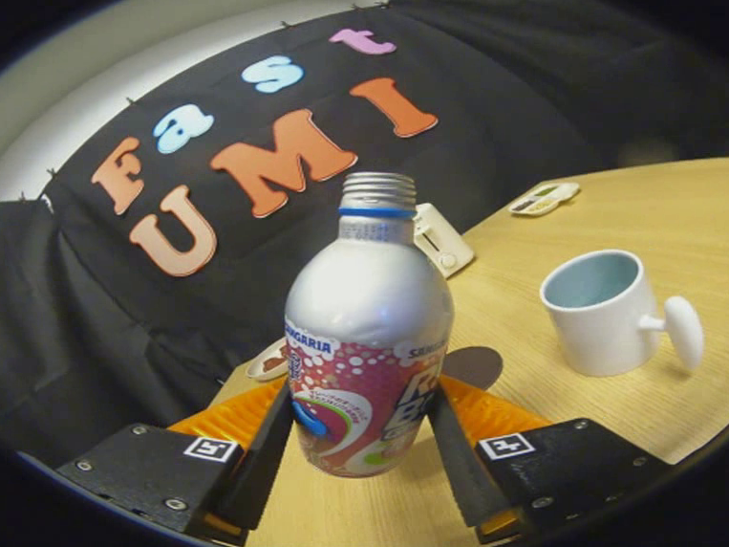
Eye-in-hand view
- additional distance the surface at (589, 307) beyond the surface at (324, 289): 53 mm.
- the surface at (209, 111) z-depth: 745 mm.
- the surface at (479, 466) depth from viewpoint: 67 mm.
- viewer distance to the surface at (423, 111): 745 mm.
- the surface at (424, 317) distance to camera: 99 mm.
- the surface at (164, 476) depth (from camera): 51 mm.
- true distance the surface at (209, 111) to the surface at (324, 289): 974 mm.
